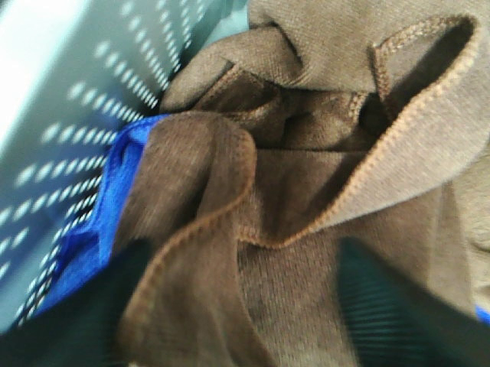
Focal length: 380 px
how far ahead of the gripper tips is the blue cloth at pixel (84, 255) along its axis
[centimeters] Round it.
The blue cloth at pixel (84, 255) is 2 cm ahead.
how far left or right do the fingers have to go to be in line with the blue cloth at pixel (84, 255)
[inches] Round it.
2 in to the left, roughly.
